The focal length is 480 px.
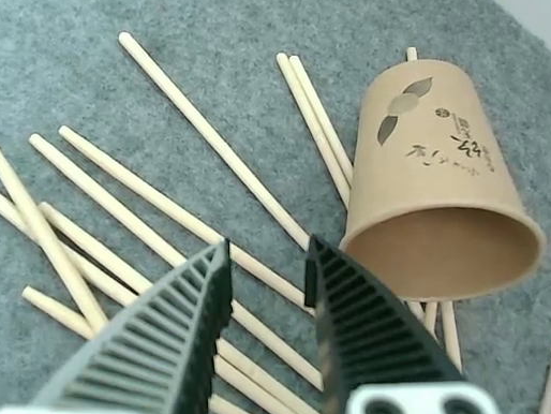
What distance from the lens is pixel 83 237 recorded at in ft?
0.584

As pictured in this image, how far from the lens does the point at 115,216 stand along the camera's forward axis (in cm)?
18.5

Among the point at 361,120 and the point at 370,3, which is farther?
the point at 370,3

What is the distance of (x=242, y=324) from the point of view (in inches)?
7.46

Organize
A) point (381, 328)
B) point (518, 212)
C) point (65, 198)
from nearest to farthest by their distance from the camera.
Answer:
point (381, 328)
point (518, 212)
point (65, 198)

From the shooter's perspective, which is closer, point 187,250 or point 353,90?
point 187,250

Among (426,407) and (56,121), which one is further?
(56,121)

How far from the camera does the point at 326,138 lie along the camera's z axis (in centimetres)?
22.7

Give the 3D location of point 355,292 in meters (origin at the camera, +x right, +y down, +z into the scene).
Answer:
(0.018, 0.019, 0.111)

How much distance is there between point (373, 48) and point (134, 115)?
0.134 m

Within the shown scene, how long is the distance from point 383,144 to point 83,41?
5.20 inches

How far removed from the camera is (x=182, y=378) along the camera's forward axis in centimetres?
8.6

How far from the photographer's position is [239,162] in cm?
20.8

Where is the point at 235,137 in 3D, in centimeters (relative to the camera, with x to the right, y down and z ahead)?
(-1.8, -3.1, 21.6)

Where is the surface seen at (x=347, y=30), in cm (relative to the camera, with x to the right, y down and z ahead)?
(3.9, -9.5, 25.7)

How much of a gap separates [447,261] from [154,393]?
0.509 ft

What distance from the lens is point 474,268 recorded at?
20.0cm

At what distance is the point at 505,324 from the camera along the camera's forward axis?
0.779 feet

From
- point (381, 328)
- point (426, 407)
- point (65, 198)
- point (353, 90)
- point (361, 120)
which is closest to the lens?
point (426, 407)

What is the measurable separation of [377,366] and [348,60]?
195 millimetres

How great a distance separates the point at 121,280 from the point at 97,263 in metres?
0.011

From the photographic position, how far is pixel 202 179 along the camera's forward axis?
0.205 m
